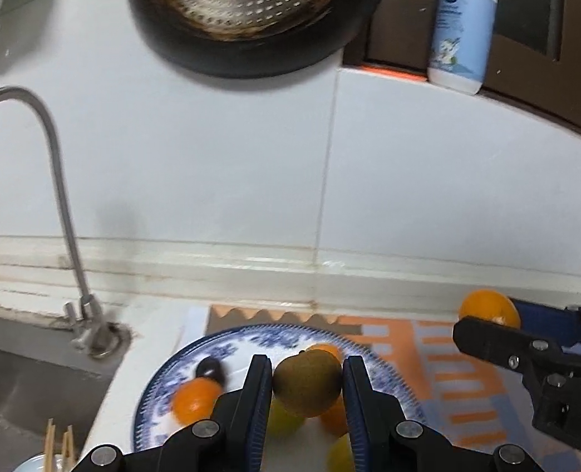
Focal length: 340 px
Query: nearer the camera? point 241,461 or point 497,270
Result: point 241,461
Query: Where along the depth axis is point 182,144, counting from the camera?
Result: 30.8 centimeters
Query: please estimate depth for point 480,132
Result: 29.2 centimeters
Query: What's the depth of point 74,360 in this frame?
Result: 28.0 centimeters
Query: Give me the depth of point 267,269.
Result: 35.3 centimeters
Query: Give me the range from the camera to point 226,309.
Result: 34.0 centimeters
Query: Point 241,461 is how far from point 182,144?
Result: 29.5 centimeters
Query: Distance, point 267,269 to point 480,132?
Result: 26.1 centimeters
